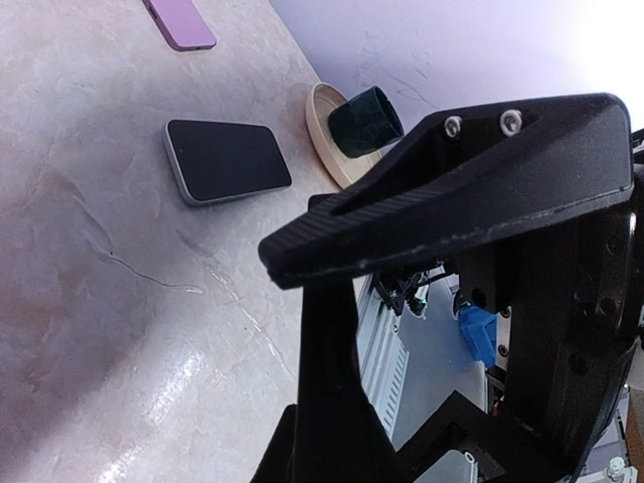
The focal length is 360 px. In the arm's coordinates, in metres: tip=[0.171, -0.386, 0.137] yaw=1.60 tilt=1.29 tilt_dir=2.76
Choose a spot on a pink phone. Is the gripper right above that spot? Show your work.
Pink phone: pixel (177, 17)
Spot straight below the gripper: (134, 422)
Offset right in the image ≈ -0.089 m, after correcting for the viewing angle (in raw pixels, the point is right of the landing spot)
Offset up in the image ≈ 0.340 m
Image right, in the arm's axes = (cos(yaw), sin(yaw)) = (cos(1.60), sin(1.60)) = (-0.029, 1.000)
Image up, in the arm's axes = (-sin(yaw), cos(yaw)) = (-1.000, -0.029)
Move = offset right * image right + offset up * image up = -0.089 * (-0.029, 1.000) + 0.340 * (-1.000, -0.029) = (-0.337, -0.099) m
Goal = tip + move = (0.171, -0.386) + (-0.337, -0.099) = (-0.166, -0.485) m
Length of the move = sqrt((-0.337)^2 + (-0.099)^2) = 0.351 m
Lined up (within 0.02 m)? 0.351 >= 0.02, so no
